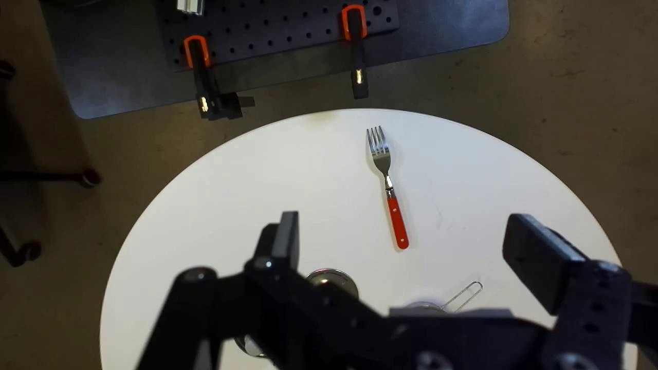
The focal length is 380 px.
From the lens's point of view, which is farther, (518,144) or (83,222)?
(83,222)

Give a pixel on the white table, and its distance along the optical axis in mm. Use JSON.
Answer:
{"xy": [205, 231], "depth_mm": 610}

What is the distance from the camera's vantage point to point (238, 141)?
0.58 m

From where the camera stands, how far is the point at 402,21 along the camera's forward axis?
19.03 inches

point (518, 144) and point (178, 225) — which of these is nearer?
point (178, 225)

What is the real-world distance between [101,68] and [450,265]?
59.4 centimetres

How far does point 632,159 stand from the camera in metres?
1.28

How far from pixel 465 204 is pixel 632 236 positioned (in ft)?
3.81

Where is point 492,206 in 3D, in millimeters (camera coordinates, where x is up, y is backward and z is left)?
(-32, -579, -249)

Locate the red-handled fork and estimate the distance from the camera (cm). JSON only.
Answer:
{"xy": [390, 195], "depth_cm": 56.7}

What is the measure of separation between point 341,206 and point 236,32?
0.29 metres

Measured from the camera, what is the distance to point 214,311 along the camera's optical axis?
96 millimetres

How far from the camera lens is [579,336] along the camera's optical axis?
8.1 cm

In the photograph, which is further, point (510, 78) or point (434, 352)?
point (510, 78)

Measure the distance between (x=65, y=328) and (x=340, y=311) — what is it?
6.397 ft

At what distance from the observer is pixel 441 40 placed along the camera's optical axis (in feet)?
1.59

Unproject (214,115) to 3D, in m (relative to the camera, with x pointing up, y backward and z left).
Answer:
(0.098, -0.524, 0.160)

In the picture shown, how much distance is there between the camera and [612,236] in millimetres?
1345

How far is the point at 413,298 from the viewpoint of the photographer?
0.61 m
